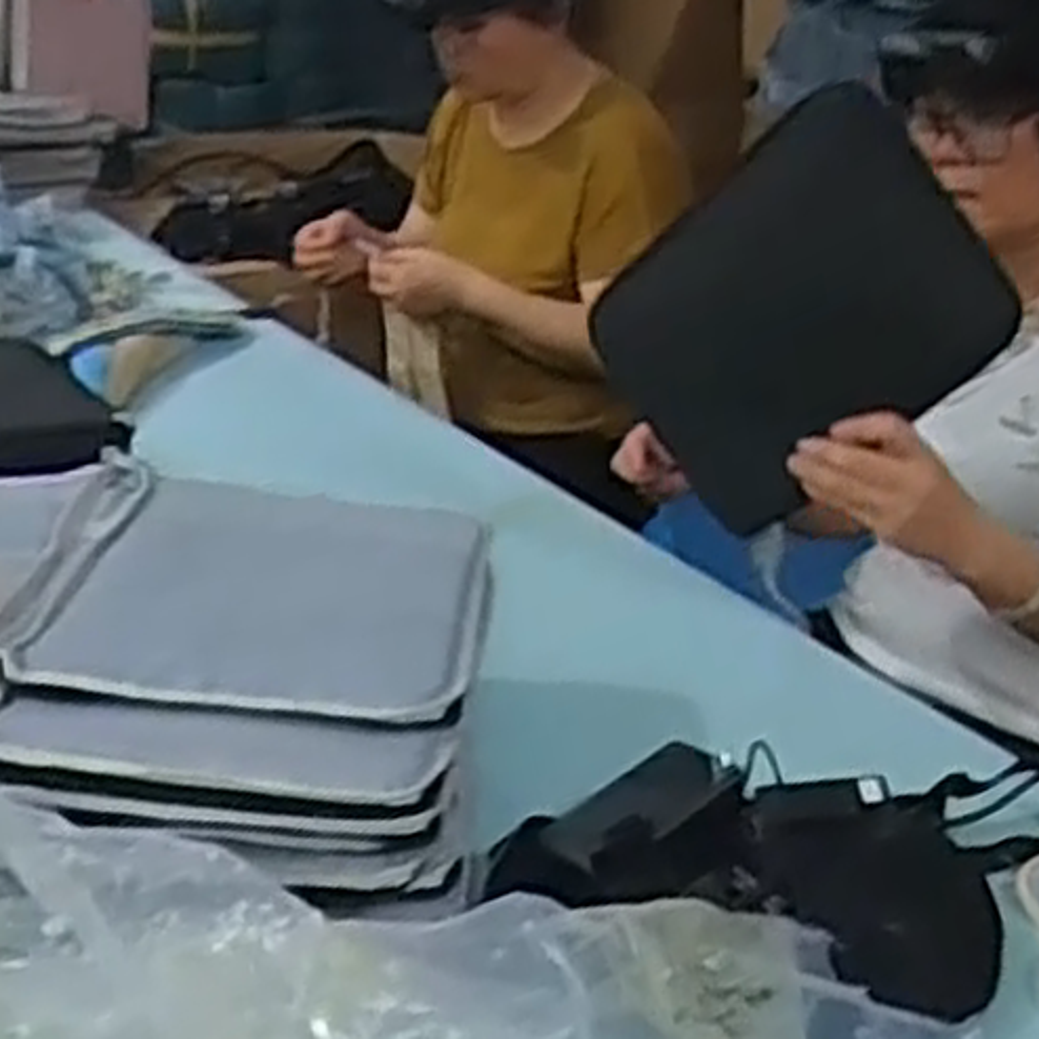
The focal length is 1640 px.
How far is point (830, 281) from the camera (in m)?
1.167
